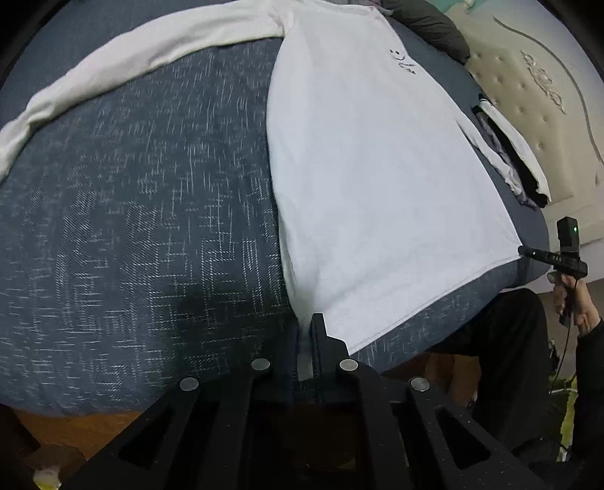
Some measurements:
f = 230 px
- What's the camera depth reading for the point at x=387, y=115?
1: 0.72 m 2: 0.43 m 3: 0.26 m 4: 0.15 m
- 3
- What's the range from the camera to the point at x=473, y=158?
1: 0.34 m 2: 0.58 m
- 1
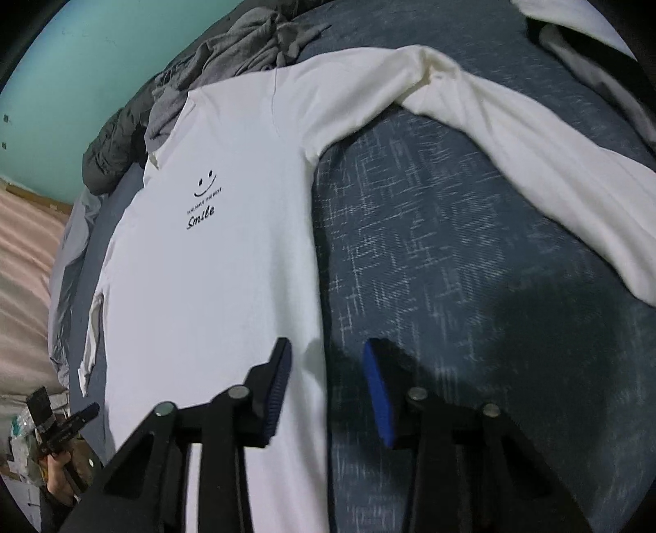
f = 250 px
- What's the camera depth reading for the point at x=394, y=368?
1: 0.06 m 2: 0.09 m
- 2
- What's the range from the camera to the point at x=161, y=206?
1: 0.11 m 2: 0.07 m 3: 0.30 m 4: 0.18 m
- 3
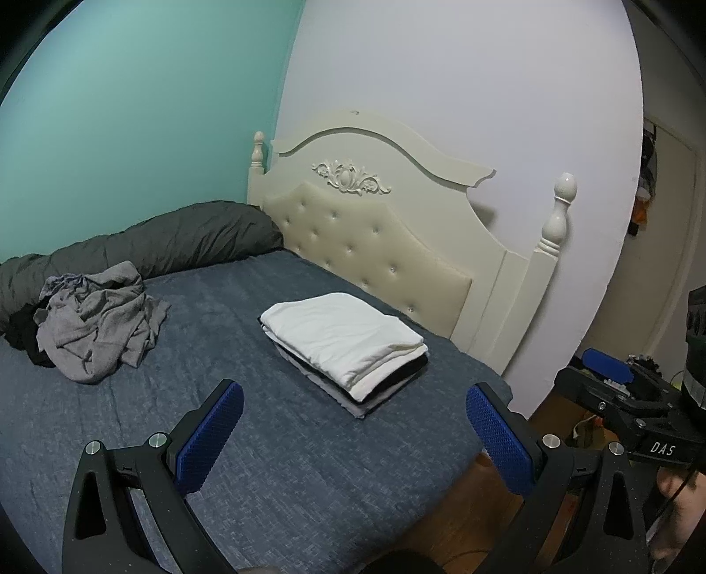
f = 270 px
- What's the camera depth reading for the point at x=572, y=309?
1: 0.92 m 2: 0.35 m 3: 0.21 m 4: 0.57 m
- 4
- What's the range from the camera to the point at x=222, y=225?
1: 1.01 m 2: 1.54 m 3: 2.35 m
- 1
